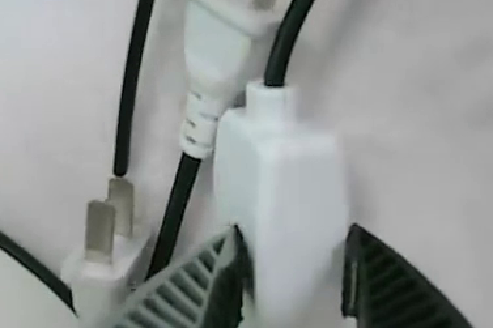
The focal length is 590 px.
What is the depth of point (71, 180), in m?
0.14
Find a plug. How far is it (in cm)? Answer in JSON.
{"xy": [233, 21], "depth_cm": 11.4}
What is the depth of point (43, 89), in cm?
13.5
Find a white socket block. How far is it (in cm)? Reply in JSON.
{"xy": [280, 167], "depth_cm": 11.0}
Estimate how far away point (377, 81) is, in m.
0.12
